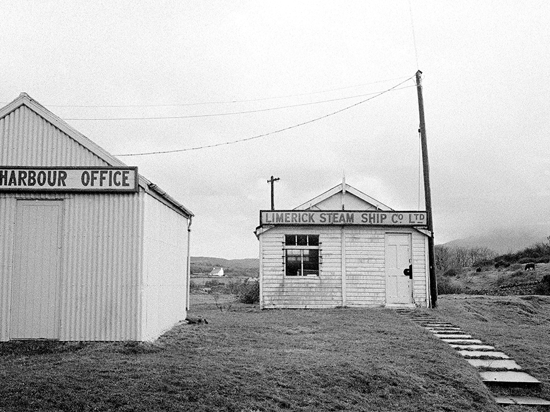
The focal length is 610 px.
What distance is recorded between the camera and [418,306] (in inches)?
956

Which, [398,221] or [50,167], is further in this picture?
[398,221]

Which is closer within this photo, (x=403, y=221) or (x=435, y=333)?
(x=435, y=333)

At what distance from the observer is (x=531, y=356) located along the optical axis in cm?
1413

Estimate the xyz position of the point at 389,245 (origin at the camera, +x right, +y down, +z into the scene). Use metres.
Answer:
(4.61, 1.60, 24.92)

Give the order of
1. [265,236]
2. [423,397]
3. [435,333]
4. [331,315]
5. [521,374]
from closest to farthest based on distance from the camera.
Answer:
[423,397], [521,374], [435,333], [331,315], [265,236]

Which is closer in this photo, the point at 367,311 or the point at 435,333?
the point at 435,333

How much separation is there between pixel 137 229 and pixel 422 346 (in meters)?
7.13

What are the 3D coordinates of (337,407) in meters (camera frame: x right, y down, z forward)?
(0.98, 3.15, 9.68)

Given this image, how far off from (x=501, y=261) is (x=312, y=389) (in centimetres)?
4755

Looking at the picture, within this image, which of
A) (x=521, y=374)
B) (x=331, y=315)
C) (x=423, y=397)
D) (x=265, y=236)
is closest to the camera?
(x=423, y=397)

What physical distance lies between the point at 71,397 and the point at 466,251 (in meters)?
68.4

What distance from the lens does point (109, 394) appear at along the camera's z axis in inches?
361

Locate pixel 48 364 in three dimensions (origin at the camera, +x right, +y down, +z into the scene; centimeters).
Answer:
(-397, 278, 1076)

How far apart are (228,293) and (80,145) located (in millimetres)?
25402

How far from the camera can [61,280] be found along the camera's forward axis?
508 inches

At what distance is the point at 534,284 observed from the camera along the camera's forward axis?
121 ft

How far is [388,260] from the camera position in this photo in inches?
979

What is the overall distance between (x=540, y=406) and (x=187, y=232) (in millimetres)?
12113

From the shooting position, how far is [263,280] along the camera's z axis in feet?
82.0

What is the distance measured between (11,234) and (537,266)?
4004cm

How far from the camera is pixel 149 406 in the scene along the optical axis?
352 inches

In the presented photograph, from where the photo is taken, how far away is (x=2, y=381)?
31.4 feet
